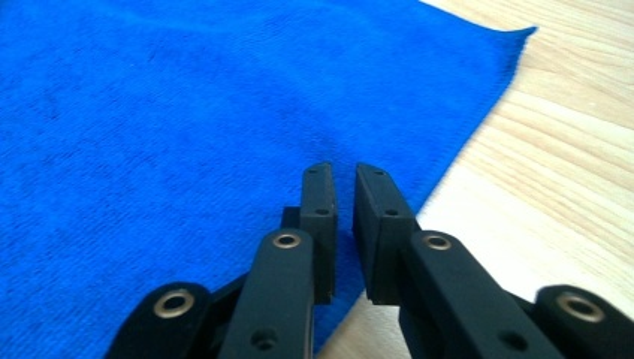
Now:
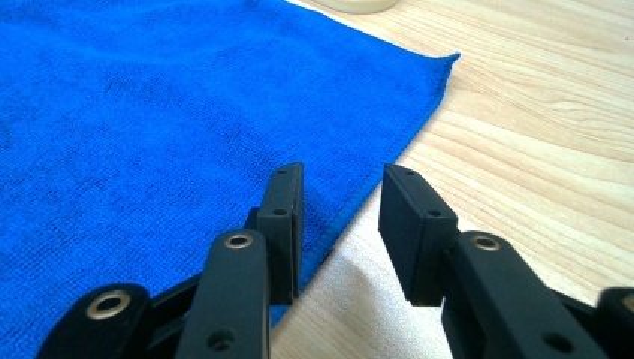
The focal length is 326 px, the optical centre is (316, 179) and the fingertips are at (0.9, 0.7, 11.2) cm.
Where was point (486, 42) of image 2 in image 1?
[559, 15]
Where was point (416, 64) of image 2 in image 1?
[482, 38]
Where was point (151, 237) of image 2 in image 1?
[208, 218]
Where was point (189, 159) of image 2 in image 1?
[242, 136]
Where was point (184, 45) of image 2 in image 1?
[229, 11]
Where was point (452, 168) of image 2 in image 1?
[525, 155]
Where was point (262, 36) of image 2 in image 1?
[312, 3]
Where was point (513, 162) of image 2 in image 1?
[593, 151]
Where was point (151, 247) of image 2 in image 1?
[208, 229]
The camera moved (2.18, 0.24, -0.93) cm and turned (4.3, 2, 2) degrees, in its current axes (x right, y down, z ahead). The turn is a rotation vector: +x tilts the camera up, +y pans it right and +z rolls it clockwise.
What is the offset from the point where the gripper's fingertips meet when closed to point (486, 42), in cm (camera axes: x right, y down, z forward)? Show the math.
Match in image 1: (559, 15)
Lens distortion: small
Corrected for the turn = (559, 15) rotated by (-4.3, -2, -2) degrees = (529, 40)
Disparity in x = 529 − 486 = 43 px
Pixels from centre = 529 − 316 = 213 px
Depth = (focal length × move right − pixels from centre × move ahead) / disparity = (326 × 2.18 − 213 × (-0.93)) / 43 = (710.68 − (-198.09)) / 43 = 908.77 / 43 = 21.1 cm
Right of the camera = (x − centre x) × depth / focal length = (486 − 316) × 21.1 / 326 = 11.0 cm
Down from the camera = (y − centre y) × depth / focal length = (42 − 179) × 21.1 / 326 = -8.9 cm
From the fingertips = (right, down, depth) − fingertips = (11.0, -8.9, 21.1) − (0.9, 0.7, 11.2) = (10.1, -9.6, 9.9) cm
Between the fingers? no
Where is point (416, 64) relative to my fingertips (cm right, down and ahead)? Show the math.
Match in image 1: (482, 38)
Lens distortion: small
Corrected for the turn = (482, 38) rotated by (-4.3, -2, -2) degrees = (459, 63)
Disparity in x = 459 − 416 = 43 px
Pixels from centre = 459 − 316 = 143 px
Depth = (focal length × move right − pixels from centre × move ahead) / disparity = (326 × 2.18 − 143 × (-0.93)) / 43 = (710.68 − (-132.99)) / 43 = 843.67 / 43 = 19.6 cm
Right of the camera = (x − centre x) × depth / focal length = (416 − 316) × 19.6 / 326 = 6.0 cm
Down from the camera = (y − centre y) × depth / focal length = (64 − 179) × 19.6 / 326 = -6.9 cm
From the fingertips = (right, down, depth) − fingertips = (6.0, -6.9, 19.6) − (0.9, 0.7, 11.2) = (5.1, -7.6, 8.4) cm
Between the fingers? no
